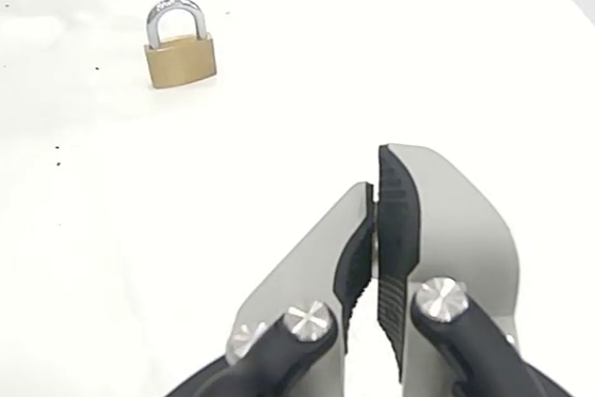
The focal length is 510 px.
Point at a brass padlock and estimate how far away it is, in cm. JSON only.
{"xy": [176, 62], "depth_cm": 34.0}
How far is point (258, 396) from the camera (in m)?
0.07
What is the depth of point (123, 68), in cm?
35.8
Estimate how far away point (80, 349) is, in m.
0.23
